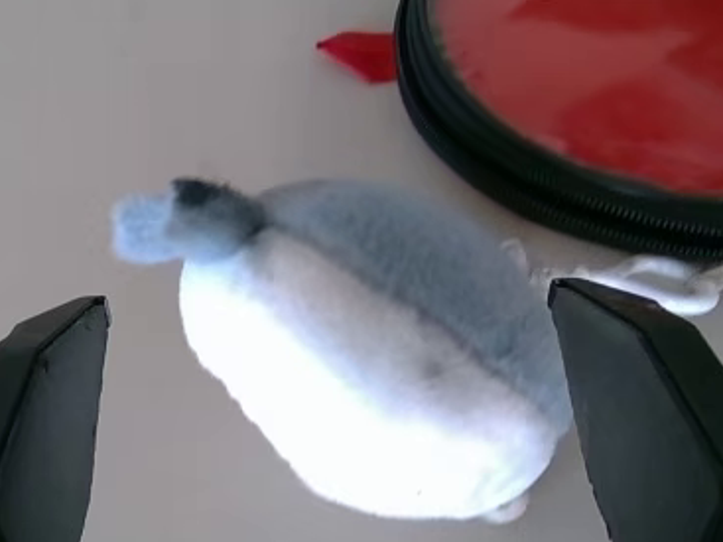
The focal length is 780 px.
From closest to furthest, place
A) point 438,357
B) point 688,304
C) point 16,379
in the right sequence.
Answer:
point 16,379 → point 438,357 → point 688,304

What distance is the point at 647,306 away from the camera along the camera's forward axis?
107mm

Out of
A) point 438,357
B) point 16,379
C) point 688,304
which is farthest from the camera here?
point 688,304

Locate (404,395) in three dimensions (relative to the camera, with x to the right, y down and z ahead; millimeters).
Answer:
(8, 25, 157)

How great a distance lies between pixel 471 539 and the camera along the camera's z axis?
19.1cm

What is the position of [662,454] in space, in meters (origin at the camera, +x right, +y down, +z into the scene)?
(0.034, 0.021, 0.090)

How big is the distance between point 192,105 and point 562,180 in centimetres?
13.1

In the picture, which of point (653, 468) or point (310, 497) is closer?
point (653, 468)

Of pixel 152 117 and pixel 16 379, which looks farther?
pixel 152 117

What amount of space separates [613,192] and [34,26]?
0.230 m

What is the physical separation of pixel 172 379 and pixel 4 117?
13.1cm

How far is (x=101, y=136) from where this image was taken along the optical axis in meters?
0.268

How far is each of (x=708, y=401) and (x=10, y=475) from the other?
0.076 metres

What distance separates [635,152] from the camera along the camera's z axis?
0.841ft

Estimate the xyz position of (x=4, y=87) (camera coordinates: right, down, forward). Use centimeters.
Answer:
(-13.5, -7.0, 28.3)

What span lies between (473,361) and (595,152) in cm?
12.3

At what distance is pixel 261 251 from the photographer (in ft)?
0.512

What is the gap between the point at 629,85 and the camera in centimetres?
27.3

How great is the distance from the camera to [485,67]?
0.279m

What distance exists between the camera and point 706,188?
0.811 ft

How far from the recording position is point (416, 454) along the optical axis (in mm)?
160

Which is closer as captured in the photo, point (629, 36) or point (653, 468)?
point (653, 468)

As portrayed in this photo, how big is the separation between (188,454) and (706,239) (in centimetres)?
15.8
